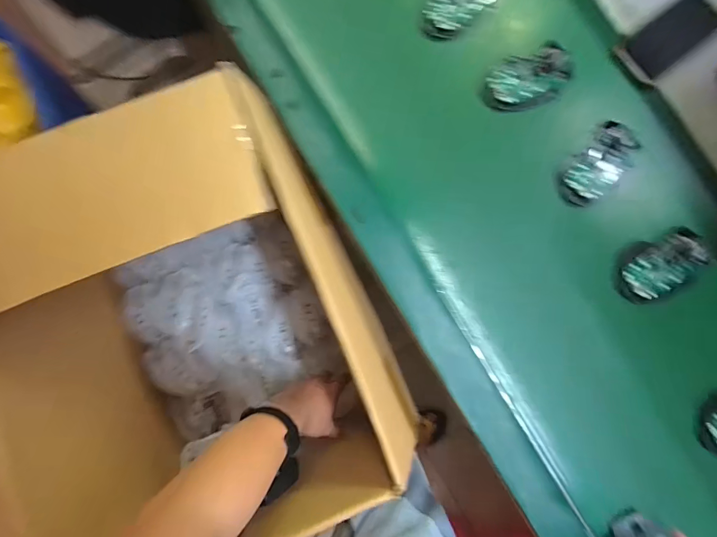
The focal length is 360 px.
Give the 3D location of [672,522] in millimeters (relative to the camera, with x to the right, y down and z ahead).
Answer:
(382, 310, 443)

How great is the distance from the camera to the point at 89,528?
15.41 inches

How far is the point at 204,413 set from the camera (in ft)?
2.273

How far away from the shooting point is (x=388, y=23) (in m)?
0.697

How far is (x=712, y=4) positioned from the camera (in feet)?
1.556

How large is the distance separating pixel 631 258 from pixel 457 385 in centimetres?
26.4

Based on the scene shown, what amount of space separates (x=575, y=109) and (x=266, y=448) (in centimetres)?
61.7

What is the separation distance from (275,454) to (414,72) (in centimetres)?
70.5

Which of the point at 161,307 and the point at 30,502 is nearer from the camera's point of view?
the point at 30,502

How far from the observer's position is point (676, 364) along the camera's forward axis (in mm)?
468

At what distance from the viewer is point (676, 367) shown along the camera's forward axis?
1.531ft

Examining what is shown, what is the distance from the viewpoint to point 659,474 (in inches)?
18.10

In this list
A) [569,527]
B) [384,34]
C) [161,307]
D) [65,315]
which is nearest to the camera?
[569,527]

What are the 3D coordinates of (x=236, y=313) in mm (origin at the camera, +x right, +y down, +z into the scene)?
(-213, 79, 636)

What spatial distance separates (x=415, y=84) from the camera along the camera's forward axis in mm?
726

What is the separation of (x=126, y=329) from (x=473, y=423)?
1.892 feet

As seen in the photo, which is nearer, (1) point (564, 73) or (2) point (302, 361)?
(1) point (564, 73)

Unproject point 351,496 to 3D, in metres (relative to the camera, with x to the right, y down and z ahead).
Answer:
(-0.010, 0.305, 0.487)

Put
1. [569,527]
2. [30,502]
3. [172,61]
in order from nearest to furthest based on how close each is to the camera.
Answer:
[30,502] → [569,527] → [172,61]

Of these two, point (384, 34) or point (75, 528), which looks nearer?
point (75, 528)

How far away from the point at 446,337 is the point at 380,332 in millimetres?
100

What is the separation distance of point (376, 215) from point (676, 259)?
36.8 cm

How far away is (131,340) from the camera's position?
0.628 metres
